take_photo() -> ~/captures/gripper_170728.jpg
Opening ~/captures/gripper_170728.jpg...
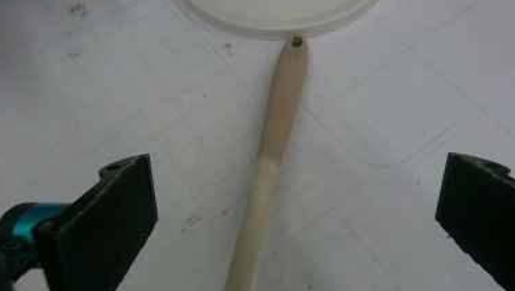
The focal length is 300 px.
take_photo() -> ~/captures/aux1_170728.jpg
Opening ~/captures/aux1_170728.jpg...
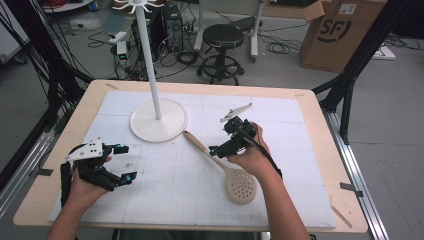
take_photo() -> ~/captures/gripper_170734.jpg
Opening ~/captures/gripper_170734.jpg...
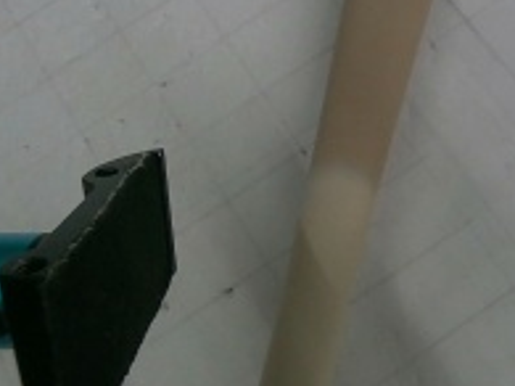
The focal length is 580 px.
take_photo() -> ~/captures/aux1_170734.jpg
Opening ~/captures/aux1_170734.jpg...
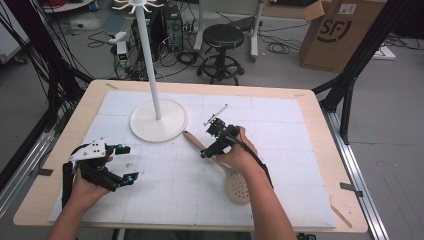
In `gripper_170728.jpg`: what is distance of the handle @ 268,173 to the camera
0.199 m
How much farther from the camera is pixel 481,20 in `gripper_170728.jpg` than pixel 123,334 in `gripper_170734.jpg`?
0.163 m
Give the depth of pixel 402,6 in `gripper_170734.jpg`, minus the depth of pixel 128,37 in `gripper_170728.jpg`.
-0.130 m
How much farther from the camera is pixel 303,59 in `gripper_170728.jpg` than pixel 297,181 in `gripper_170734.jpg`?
0.082 m
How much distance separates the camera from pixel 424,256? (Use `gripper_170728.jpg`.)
0.171 m
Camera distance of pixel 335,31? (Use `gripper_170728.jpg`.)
0.251 m
